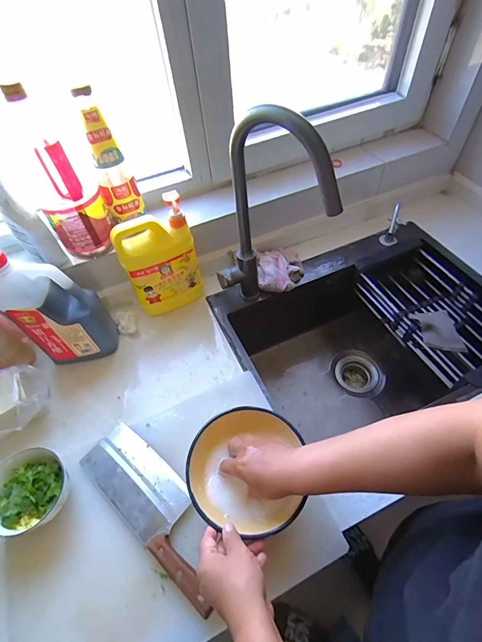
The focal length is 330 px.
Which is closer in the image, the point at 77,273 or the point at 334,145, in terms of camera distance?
the point at 77,273

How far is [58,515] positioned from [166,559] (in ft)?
0.61

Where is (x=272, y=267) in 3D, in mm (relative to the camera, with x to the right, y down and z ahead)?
(73, -126, 781)

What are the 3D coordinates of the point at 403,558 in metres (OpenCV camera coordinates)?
(0.175, 0.255, 0.358)

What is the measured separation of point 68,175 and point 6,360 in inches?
14.60

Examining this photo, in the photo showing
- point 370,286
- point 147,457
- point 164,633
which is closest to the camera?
point 164,633

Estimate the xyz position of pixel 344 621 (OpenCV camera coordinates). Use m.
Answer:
(0.303, 0.880, 0.975)

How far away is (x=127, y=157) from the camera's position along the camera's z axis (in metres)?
0.79

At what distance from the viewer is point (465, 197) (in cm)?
88.3

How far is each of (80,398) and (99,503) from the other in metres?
0.22

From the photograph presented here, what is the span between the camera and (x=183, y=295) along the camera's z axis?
0.74 m

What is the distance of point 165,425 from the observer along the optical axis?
590 millimetres

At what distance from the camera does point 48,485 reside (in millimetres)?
496

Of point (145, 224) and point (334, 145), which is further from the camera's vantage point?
point (334, 145)

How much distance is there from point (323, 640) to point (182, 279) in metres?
1.08

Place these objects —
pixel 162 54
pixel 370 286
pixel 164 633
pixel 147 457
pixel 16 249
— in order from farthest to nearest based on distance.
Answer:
1. pixel 370 286
2. pixel 16 249
3. pixel 162 54
4. pixel 147 457
5. pixel 164 633

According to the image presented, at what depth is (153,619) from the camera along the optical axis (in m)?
0.44

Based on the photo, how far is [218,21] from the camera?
57.7 cm

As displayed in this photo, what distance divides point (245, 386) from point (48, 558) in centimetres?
38.7

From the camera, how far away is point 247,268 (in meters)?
0.70

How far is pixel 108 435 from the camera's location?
1.926 ft

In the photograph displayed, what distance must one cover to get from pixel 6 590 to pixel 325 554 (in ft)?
1.45

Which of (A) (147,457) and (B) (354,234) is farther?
(B) (354,234)
